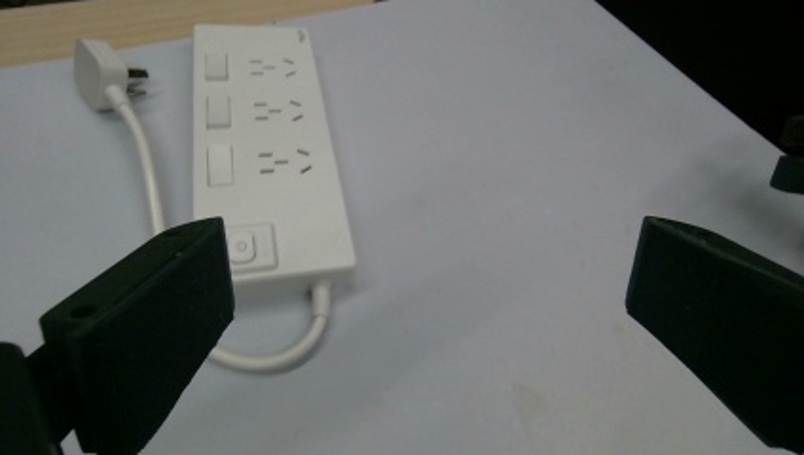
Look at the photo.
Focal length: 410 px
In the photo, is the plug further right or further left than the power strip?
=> left
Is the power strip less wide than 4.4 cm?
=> no
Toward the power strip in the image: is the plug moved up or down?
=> down
